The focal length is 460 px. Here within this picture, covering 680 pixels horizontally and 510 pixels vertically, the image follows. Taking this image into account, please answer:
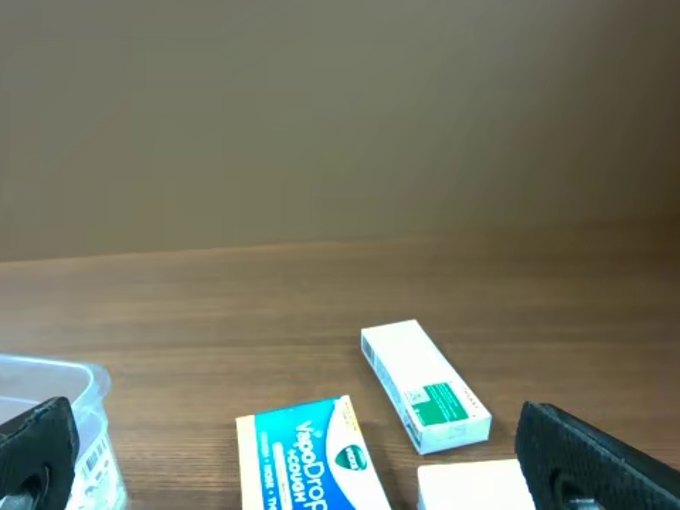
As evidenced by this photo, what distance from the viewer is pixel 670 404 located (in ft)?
1.136

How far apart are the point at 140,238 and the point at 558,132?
1.862ft

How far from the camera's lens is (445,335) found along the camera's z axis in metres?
0.433

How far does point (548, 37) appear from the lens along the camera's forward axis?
0.535m

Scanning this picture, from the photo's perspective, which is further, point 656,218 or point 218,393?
point 656,218

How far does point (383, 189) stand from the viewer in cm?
61.1

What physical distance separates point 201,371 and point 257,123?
31.5cm

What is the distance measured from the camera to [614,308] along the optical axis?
46.0 centimetres

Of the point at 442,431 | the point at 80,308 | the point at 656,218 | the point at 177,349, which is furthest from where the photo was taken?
the point at 656,218

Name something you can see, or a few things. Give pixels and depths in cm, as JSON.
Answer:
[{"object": "blue box", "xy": [306, 454], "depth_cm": 28.1}]

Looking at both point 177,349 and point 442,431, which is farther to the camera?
point 177,349

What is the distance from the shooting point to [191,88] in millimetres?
542

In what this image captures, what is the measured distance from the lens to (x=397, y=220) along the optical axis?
632mm

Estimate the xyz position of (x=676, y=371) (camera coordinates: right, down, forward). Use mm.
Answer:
(263, 92, 377)

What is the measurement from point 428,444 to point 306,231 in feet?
1.235

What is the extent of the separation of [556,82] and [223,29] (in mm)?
395

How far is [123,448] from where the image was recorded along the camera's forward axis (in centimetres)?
32.4

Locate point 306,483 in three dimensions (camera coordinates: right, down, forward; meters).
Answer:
(-0.019, 0.131, 0.262)
